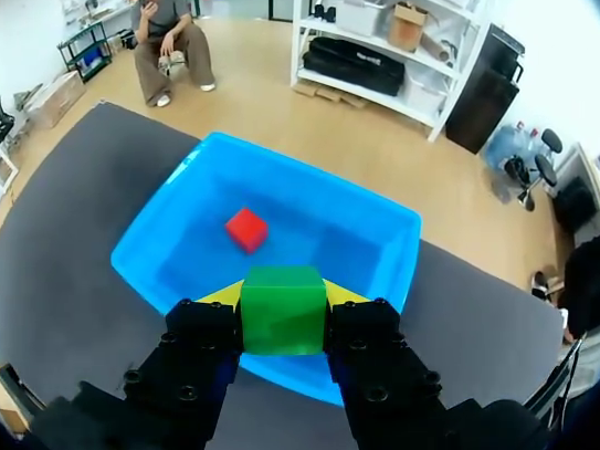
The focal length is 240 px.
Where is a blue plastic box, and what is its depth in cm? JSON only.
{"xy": [329, 223], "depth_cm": 25.3}
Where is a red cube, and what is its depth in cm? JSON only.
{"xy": [245, 228], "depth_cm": 21.9}
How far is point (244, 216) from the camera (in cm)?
22.5
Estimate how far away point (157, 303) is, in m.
0.14
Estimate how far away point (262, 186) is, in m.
0.26
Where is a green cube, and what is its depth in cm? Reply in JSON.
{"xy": [283, 300], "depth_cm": 9.1}
